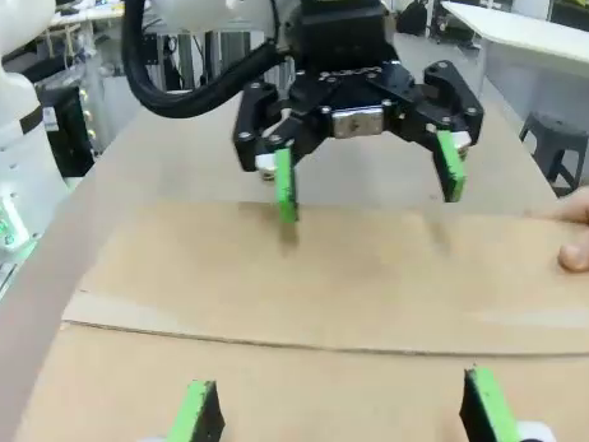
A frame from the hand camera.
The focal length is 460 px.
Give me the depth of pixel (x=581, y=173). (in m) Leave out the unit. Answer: 2.020
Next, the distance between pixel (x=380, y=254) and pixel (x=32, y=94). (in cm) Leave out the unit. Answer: 54.9
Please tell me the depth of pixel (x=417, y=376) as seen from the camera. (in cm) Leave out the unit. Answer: 19.5
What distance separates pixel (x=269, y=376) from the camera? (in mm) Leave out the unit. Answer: 196
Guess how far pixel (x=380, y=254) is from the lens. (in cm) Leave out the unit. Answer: 26.5
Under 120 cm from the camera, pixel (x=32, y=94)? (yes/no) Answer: Yes
